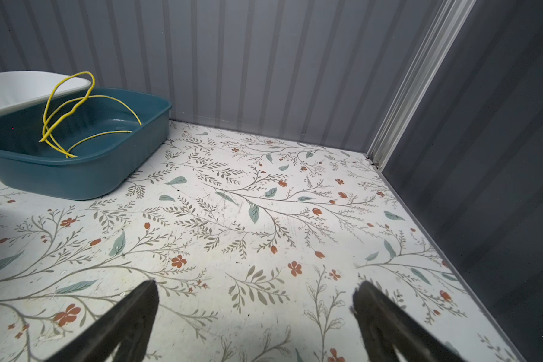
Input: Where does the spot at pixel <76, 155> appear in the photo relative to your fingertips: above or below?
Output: Above
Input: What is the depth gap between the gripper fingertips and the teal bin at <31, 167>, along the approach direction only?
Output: Roughly 13.9 centimetres
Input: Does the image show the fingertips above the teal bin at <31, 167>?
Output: No
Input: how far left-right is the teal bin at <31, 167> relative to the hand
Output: 23.9 centimetres left
